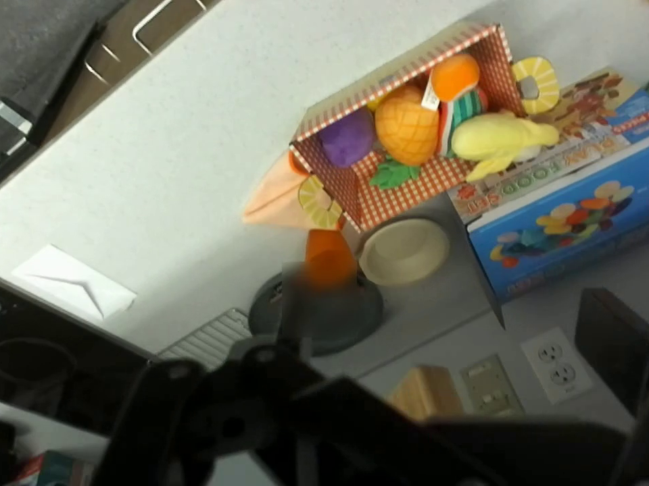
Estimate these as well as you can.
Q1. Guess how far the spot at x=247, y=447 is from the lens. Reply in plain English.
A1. The camera is 0.119 metres from the spot at x=247, y=447.

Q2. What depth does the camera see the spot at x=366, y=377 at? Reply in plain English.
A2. The spot at x=366, y=377 sits about 0.953 metres away.

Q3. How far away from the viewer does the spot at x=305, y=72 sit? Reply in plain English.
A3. 0.635 metres from the camera.

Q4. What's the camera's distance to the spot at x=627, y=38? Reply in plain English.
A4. Roughly 0.659 metres from the viewpoint.

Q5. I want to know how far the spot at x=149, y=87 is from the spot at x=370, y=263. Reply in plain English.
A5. Straight line: 0.438 metres.

